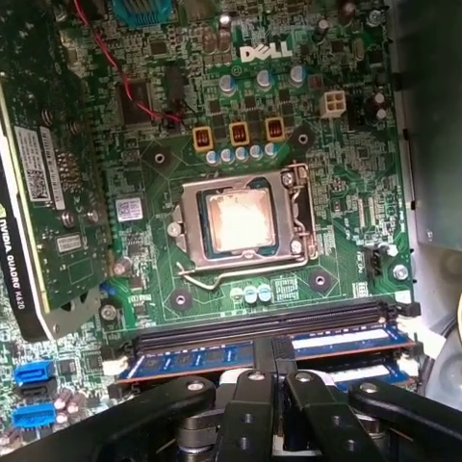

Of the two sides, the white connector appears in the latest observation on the right.
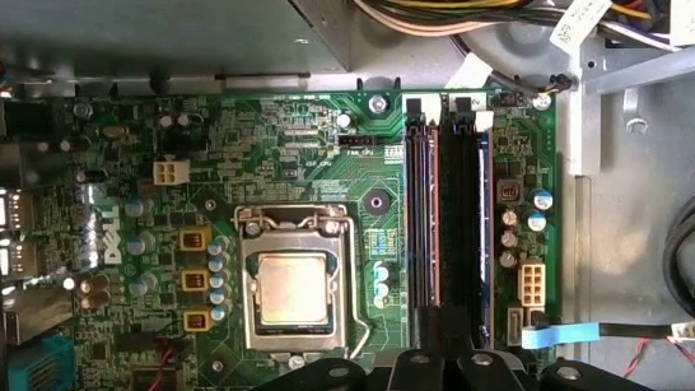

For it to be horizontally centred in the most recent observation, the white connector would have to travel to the right.
